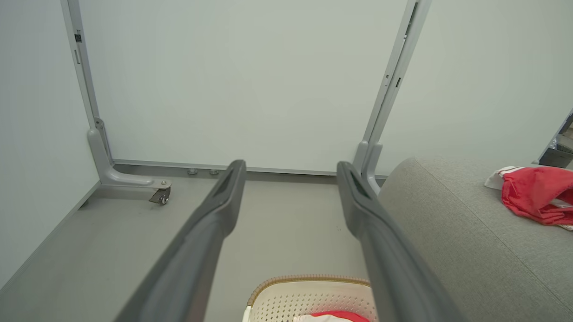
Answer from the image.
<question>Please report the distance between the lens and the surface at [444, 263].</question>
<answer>About 45.2 centimetres</answer>
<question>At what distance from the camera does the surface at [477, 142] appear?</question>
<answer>About 101.8 centimetres</answer>
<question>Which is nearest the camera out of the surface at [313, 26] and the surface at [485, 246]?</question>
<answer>The surface at [485, 246]</answer>
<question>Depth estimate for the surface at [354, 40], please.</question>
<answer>About 72.7 centimetres</answer>
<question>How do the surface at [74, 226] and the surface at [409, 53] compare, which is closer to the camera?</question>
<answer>The surface at [74, 226]</answer>
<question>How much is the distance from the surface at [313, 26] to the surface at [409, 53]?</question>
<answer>About 35.5 centimetres</answer>
